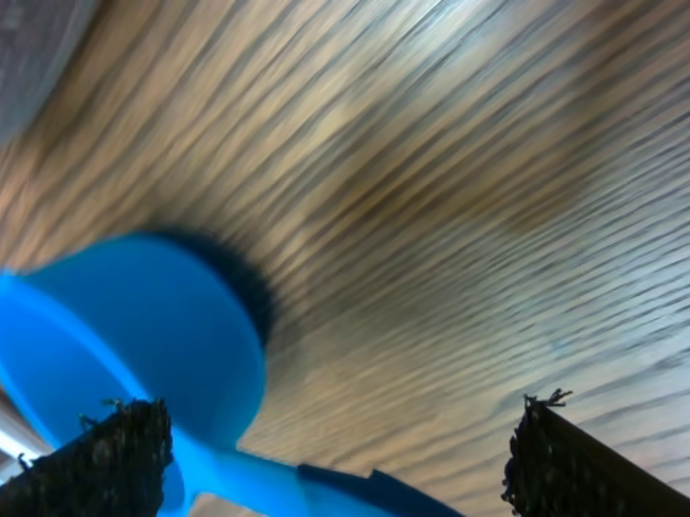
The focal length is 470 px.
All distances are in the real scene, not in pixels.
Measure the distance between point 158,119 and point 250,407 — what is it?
9.4 cm

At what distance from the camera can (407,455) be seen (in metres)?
0.178

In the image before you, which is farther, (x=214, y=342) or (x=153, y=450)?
(x=214, y=342)

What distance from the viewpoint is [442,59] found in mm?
105

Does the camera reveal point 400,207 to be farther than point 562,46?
Yes

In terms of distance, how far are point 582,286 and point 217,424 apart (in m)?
0.108

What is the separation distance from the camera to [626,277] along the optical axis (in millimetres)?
116

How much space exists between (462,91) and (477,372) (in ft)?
0.282

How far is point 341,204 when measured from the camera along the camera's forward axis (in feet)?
0.436

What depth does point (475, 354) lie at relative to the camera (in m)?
0.144

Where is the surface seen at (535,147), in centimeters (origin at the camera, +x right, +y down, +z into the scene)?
(4.5, -2.6, 10.8)

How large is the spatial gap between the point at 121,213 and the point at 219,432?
8.4cm

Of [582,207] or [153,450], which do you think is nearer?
[153,450]

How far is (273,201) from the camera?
0.140m

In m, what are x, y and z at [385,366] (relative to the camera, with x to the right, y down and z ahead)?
(0.014, 0.037, 0.158)

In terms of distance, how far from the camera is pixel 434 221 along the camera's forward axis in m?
0.126

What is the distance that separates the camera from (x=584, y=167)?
10.7cm

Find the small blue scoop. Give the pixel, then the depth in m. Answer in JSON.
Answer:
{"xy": [121, 345], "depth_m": 0.121}
